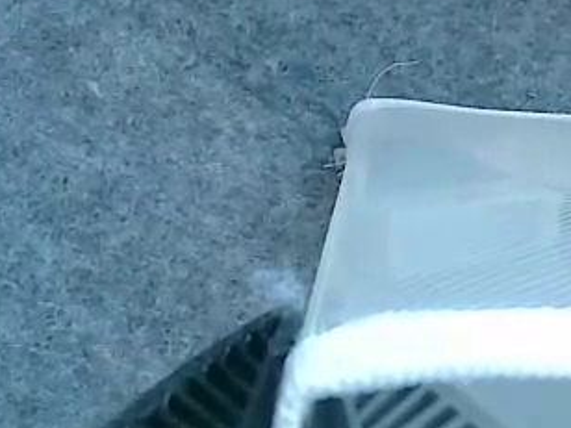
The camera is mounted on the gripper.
Prompt: Hey, which is nearer the camera, point [253, 415] or point [508, 47]?
Response: point [253, 415]

Prompt: Hey, which is nearer the camera, point [301, 117] or point [290, 408]?
Response: point [290, 408]

Prompt: Hey, which is nearer the camera, point [184, 414] or point [297, 76]?
Response: point [184, 414]

